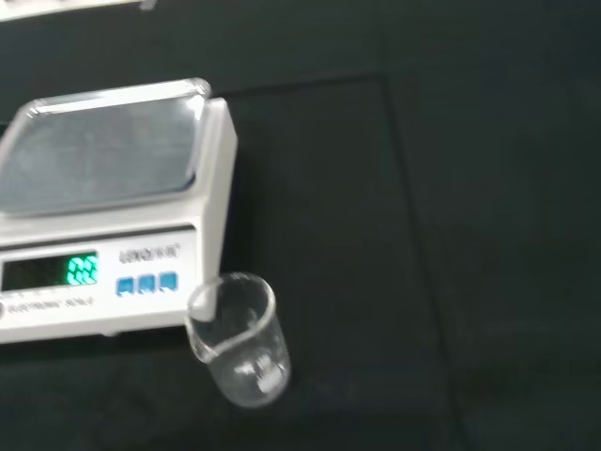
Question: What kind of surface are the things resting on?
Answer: They are resting on a dark, nearly black flat surface.

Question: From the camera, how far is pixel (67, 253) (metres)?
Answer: 0.439

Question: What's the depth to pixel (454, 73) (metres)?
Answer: 0.630

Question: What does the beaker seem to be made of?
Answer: Clear glass or plastic

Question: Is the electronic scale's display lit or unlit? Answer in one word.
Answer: Lit

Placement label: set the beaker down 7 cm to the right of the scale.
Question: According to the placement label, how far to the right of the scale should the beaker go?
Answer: 7 cm

